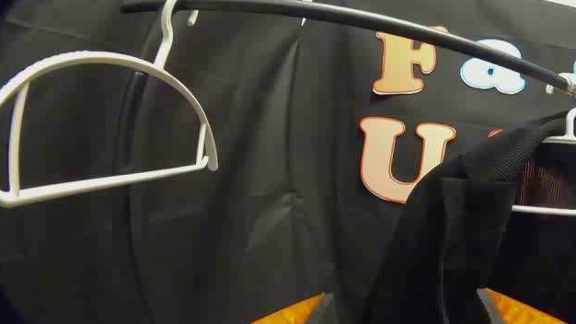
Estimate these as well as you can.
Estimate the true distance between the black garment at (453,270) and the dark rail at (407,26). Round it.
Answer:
around 29 centimetres
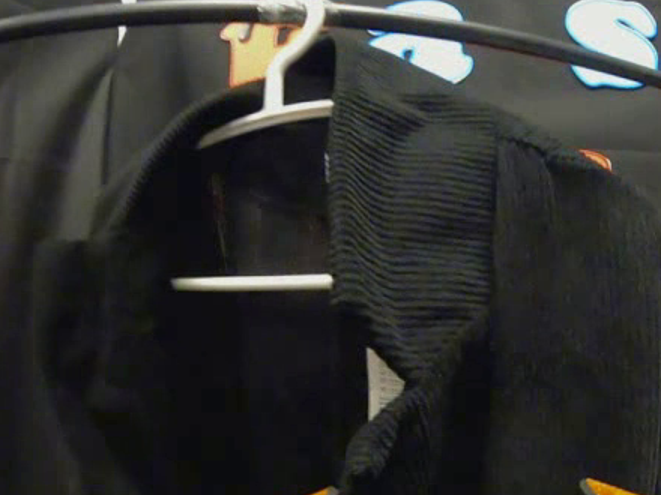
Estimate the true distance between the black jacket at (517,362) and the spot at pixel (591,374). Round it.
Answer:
around 3 centimetres
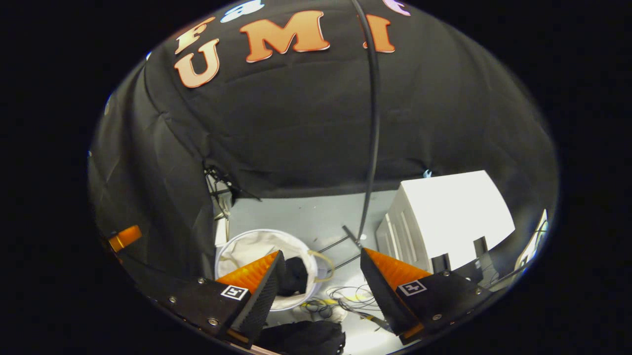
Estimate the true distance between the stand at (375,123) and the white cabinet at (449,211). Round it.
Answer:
around 41 centimetres
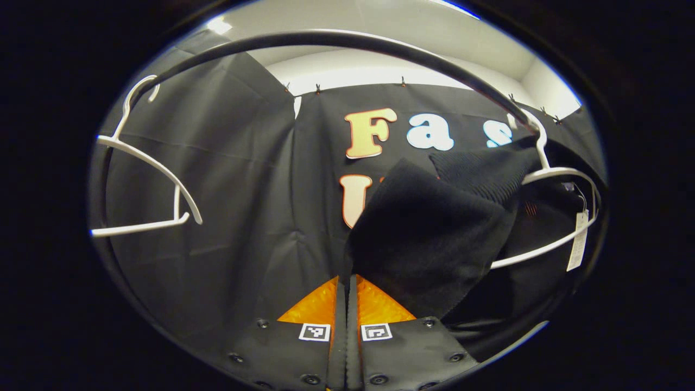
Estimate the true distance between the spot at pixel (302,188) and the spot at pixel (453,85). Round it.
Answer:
around 126 centimetres
